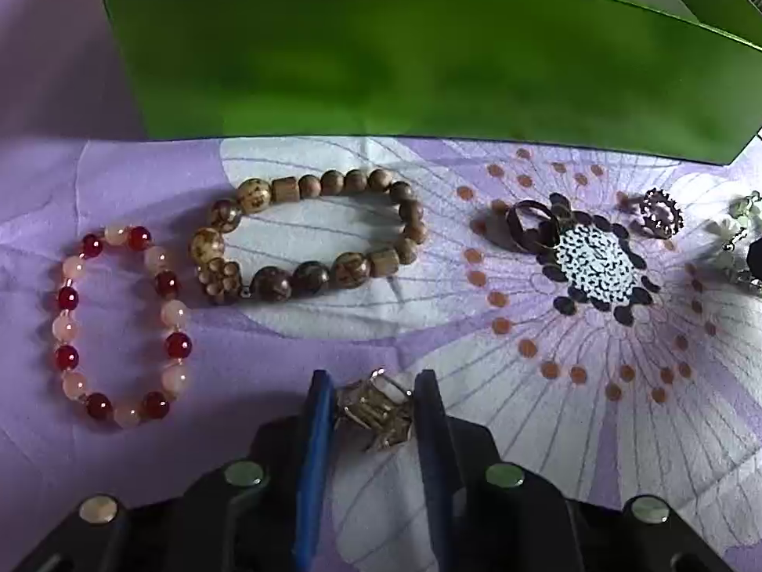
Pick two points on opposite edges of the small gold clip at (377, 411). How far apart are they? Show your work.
True size ≈ 2.1 cm
Opposite edges: (360, 379), (396, 445)
Size in pixels = √((396 - 360)² + (445 - 379)²) = 75 px
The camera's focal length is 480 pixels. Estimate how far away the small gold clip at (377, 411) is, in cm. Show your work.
Depth = focal length × true size / size in pixels = 480 × 2.1 / 75 = 13.4 cm
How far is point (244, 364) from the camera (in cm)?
13.2
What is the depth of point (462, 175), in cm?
17.3
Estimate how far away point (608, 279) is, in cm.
15.9
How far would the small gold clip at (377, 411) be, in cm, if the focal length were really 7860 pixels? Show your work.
Depth = focal length × true size / size in pixels = 7860 × 2.1 / 75 = 220.1 cm
